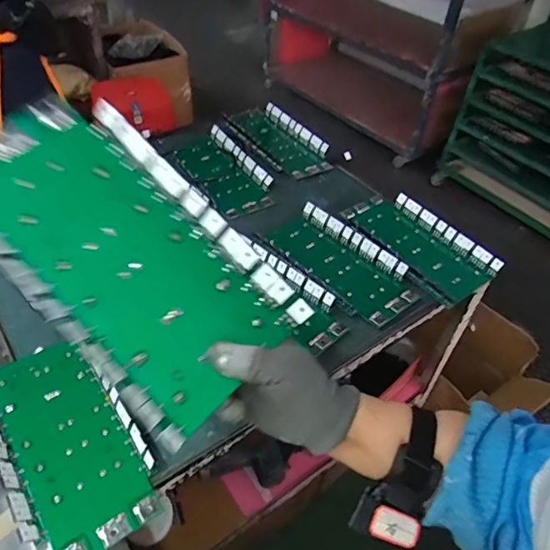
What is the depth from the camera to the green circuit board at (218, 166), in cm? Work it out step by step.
Edge pixels: (193, 142), (260, 209)
Actual size parallel to the image plane ≈ 20.4 cm
Size in pixels = √((260 - 193)² + (209 - 142)²) = 95 px
Focal length ≈ 470 px
Distance from the camera = focal length × actual size / size in pixels = 470 × 20.4 / 95 = 100.9 cm
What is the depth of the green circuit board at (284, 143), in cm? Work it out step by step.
Edge pixels: (235, 114), (313, 175)
Actual size parallel to the image plane ≈ 23.8 cm
Size in pixels = √((313 - 235)² + (175 - 114)²) = 99 px
Distance from the camera = focal length × actual size / size in pixels = 470 × 23.8 / 99 = 113.0 cm
